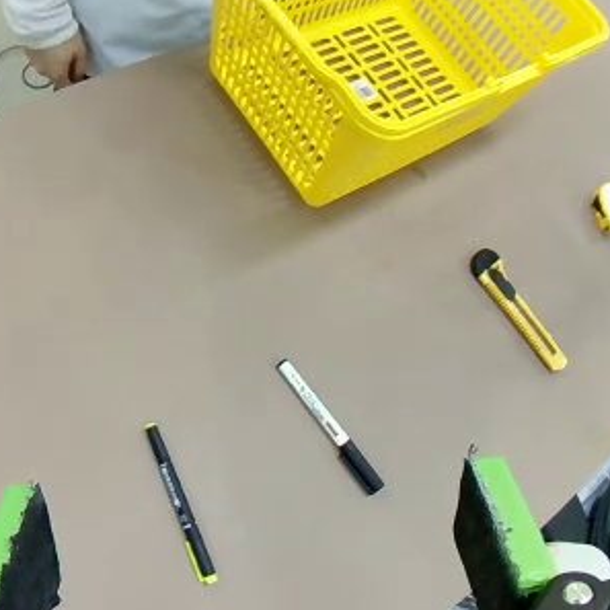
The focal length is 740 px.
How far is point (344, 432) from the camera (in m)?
0.609
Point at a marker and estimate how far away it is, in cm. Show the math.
Location: (329, 428)
Edge pixels: (280, 362), (378, 492)
Size in the image = sqrt((378 - 280)^2 + (492 - 362)^2) = 163 px
Actual size: about 13.9 cm
Distance = focal length * actual size / size in the image = 740 * 13.9 / 163 = 63.1 cm
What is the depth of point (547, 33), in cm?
69.4
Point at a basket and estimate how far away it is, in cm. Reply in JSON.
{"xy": [261, 87], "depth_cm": 64.7}
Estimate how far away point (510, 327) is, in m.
0.694
